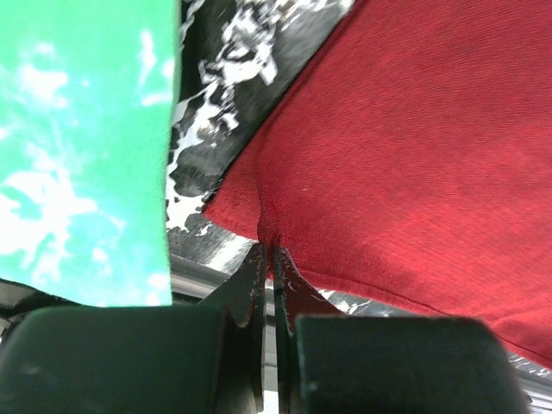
Q1. When you look at this photo, can you tell me which of the two, the spot at (442, 44) or the spot at (340, 155), is positioned farther away from the camera that took it?
A1. Probably the spot at (340, 155).

Q2. When you look at this photo, can you tell me which of the two, the spot at (492, 250) or the spot at (49, 92), is positioned farther away from the camera that took it?
A2. Probably the spot at (492, 250).

Q3. When you look at this photo, can you tell me which of the two, the spot at (369, 145) or the spot at (183, 40), is positioned farther away from the camera that took it?
A3. Probably the spot at (369, 145).

Q4. In three-dimensional space, how far apart are the spot at (340, 155) and the spot at (492, 250)?
A4. Looks like 148 mm.

